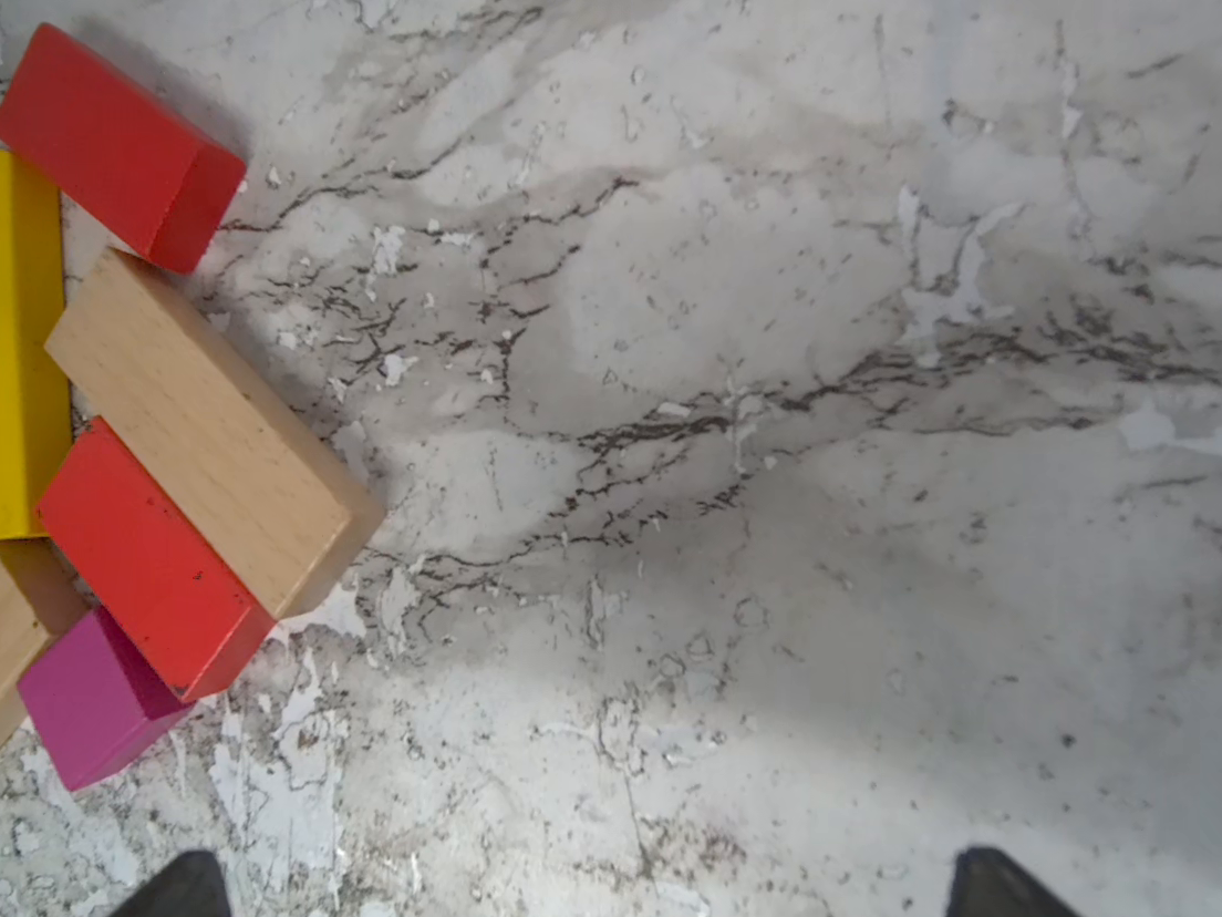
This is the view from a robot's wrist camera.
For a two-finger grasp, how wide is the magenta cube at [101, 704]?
3 centimetres
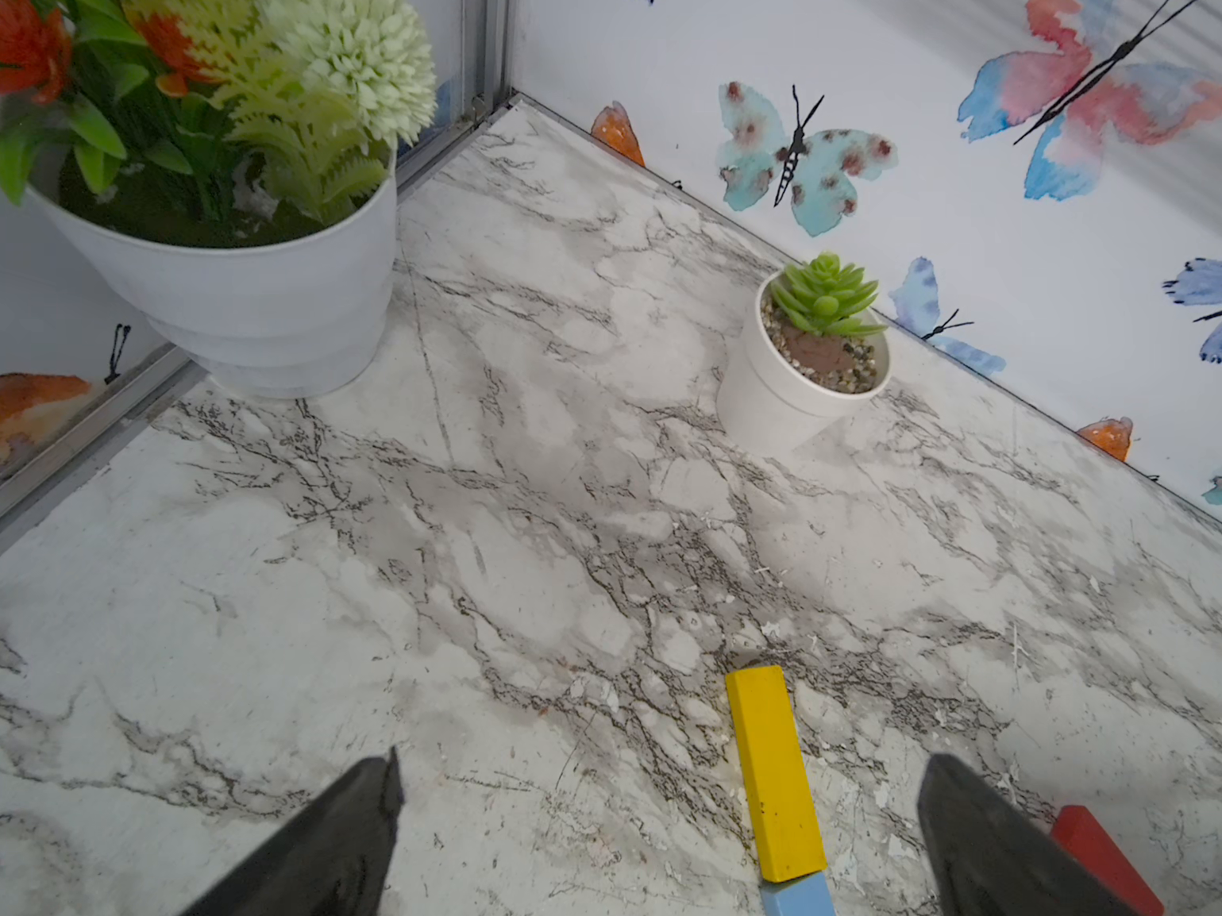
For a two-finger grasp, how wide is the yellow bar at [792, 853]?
3 centimetres
